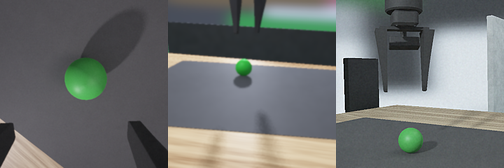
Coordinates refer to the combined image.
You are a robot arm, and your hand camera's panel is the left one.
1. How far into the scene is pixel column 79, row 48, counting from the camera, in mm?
205
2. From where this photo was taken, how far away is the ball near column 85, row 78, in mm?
168
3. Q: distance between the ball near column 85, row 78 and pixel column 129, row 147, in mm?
151
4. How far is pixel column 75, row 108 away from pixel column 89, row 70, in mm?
82
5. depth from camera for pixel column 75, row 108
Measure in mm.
234
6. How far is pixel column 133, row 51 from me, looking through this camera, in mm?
205
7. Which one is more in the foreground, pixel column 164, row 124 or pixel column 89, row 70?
pixel column 89, row 70
